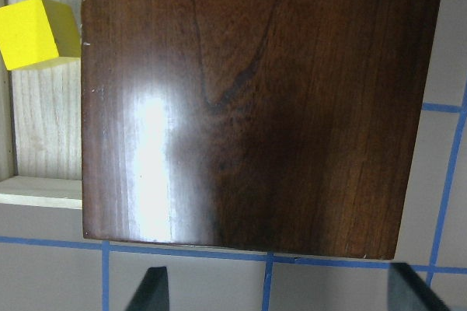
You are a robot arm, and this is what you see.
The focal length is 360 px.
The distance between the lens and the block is 11.9 in.
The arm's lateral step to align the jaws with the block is 7.5 in to the left.
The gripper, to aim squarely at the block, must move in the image up.
